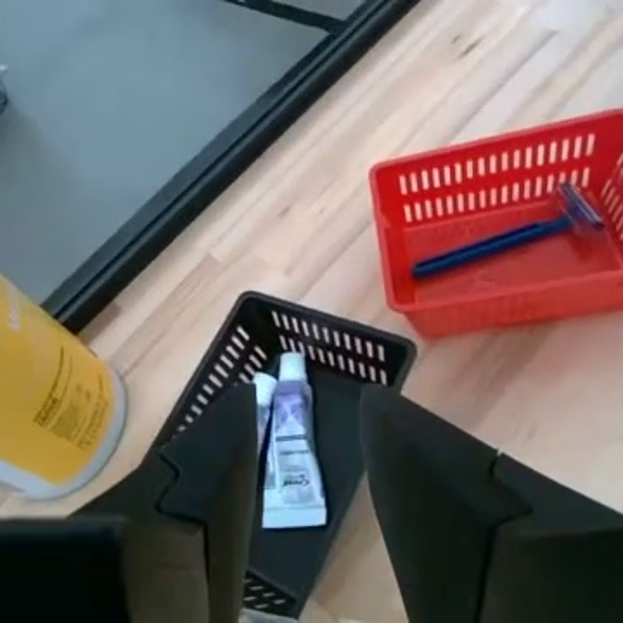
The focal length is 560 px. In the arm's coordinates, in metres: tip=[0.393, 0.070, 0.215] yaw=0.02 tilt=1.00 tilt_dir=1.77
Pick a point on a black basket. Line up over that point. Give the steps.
Black basket: pixel (340, 426)
Going straight down, the gripper lands at: (398, 603)
Offset right in the image ≈ -0.021 m
Offset up in the image ≈ 0.096 m
Image right, in the arm's axes = (cos(yaw), sin(yaw)) = (cos(0.02), sin(0.02)) = (1.000, 0.020)
Image up, in the arm's axes = (-sin(yaw), cos(yaw)) = (-0.020, 1.000)
Move = offset right * image right + offset up * image up = -0.021 * (1.000, 0.020) + 0.096 * (-0.020, 1.000) = (-0.023, 0.096) m
Target = tip + move = (0.393, 0.070) + (-0.023, 0.096) = (0.370, 0.166) m
Length of the move = sqrt((-0.023)^2 + 0.096^2) = 0.099 m
Already lined up (within 0.02 m)? 0.099 >= 0.02, so no
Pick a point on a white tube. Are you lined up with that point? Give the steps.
White tube: pixel (291, 454)
Going straight down, the gripper lands at: (398, 603)
Offset right in the image ≈ -0.047 m
Offset up in the image ≈ 0.076 m
Image right, in the arm's axes = (cos(yaw), sin(yaw)) = (cos(0.02), sin(0.02)) = (1.000, 0.020)
Image up, in the arm's axes = (-sin(yaw), cos(yaw)) = (-0.020, 1.000)
Move = offset right * image right + offset up * image up = -0.047 * (1.000, 0.020) + 0.076 * (-0.020, 1.000) = (-0.049, 0.075) m
Target = tip + move = (0.393, 0.070) + (-0.049, 0.075) = (0.344, 0.145) m
Length of the move = sqrt((-0.049)^2 + 0.075^2) = 0.090 m
Lined up (within 0.02 m)? 0.090 >= 0.02, so no
